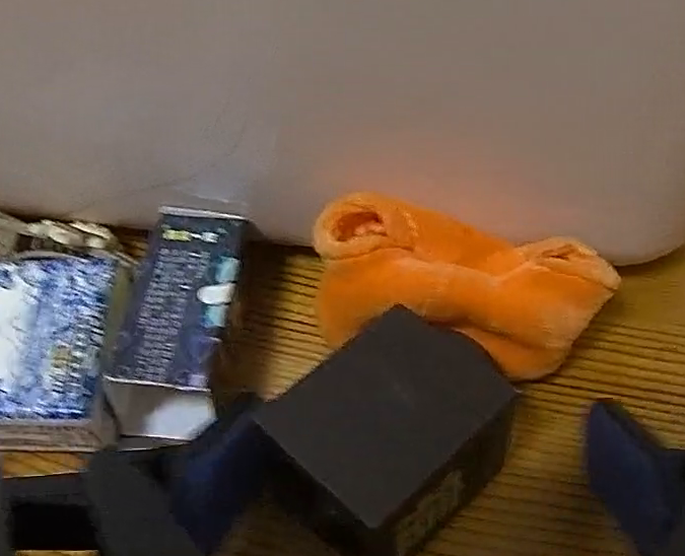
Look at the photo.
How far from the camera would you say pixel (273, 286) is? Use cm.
19.7 centimeters.
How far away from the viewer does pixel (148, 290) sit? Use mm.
169 millimeters.
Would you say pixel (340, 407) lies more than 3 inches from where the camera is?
Yes.
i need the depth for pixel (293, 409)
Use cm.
13.5 centimeters.
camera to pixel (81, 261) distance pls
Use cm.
17.7 centimeters.
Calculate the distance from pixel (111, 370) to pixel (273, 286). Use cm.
5.5 centimeters.
